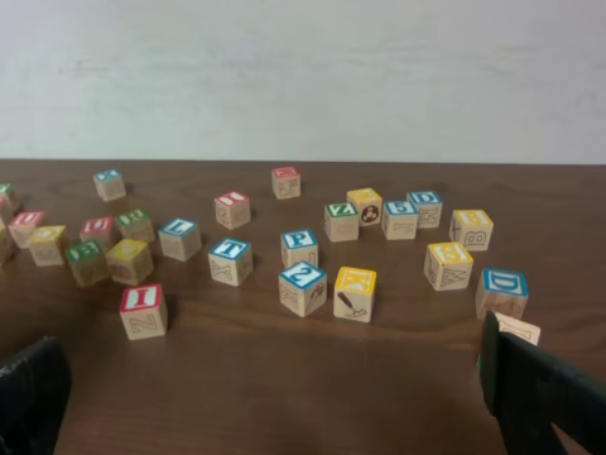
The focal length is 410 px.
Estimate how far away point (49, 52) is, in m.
0.60
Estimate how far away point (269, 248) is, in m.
0.43
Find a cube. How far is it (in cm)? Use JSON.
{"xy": [143, 309], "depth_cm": 31.7}
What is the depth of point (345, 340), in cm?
31.8
